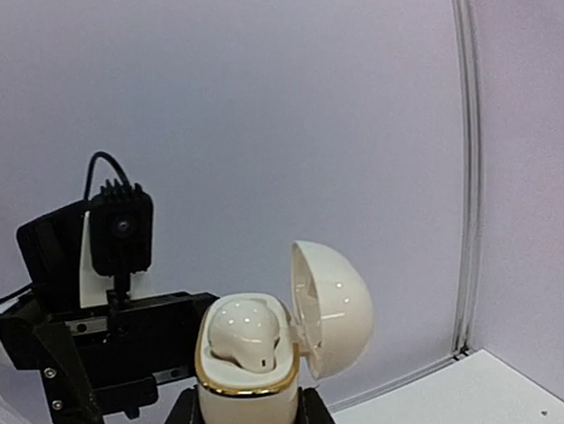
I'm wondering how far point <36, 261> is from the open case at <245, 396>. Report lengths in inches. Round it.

Roughly 11in in a straight line.

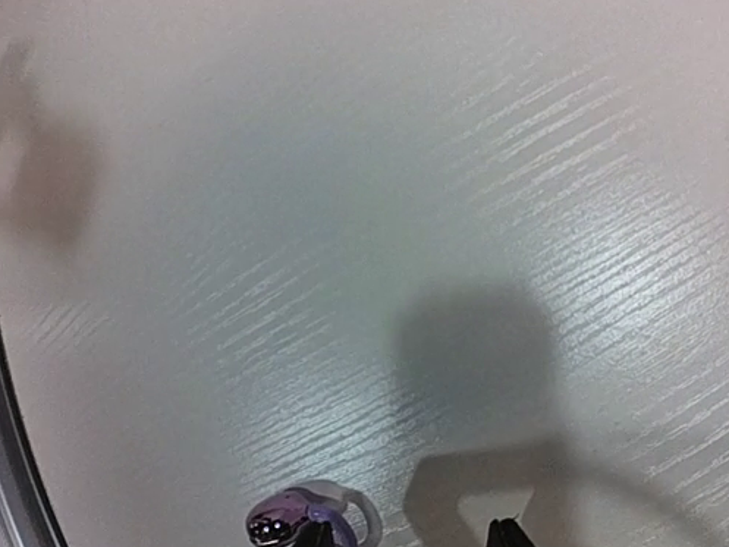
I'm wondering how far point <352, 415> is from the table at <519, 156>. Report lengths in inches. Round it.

Roughly 3in in a straight line.

